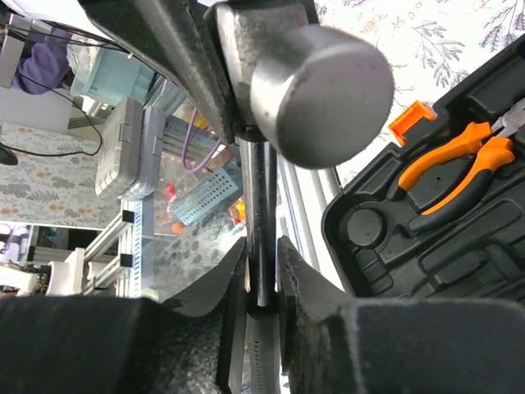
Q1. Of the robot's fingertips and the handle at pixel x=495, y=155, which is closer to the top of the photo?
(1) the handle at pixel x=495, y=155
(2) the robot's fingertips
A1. 1

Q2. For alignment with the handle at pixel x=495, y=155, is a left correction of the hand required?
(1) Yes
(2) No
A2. 2

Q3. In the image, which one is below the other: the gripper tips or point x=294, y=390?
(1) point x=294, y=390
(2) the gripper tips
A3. 1

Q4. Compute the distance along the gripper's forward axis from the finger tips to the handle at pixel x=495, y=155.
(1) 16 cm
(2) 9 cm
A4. 2

